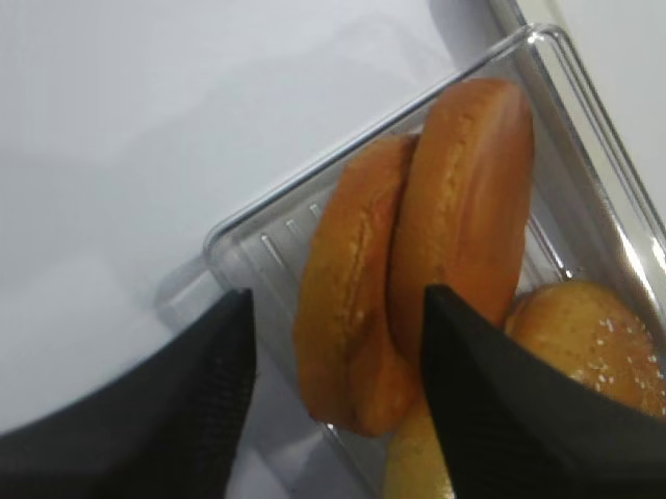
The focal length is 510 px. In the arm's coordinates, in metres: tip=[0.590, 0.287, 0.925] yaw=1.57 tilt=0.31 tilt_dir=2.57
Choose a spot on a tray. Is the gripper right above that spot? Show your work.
Tray: pixel (595, 228)
Where the gripper would land: (333, 334)
Error right in the picture: about 0.117 m
Error up in the picture: about 0.016 m
Picture right, in the arm's axes = (cos(yaw), sin(yaw)) = (cos(1.57), sin(1.57)) = (0.001, 1.000)
Picture up, in the arm's axes = (-sin(yaw), cos(yaw)) = (-1.000, 0.001)
Move = error right * picture right + error up * picture up = 0.117 * (0.001, 1.000) + 0.016 * (-1.000, 0.001) = (-0.016, 0.117) m
New position = tip + move = (0.590, 0.287) + (-0.016, 0.117) = (0.574, 0.404) m
Distance to move = sqrt((-0.016)^2 + 0.117^2) = 0.118 m
Lined up (within 0.02 m)? 0.118 >= 0.02, so no
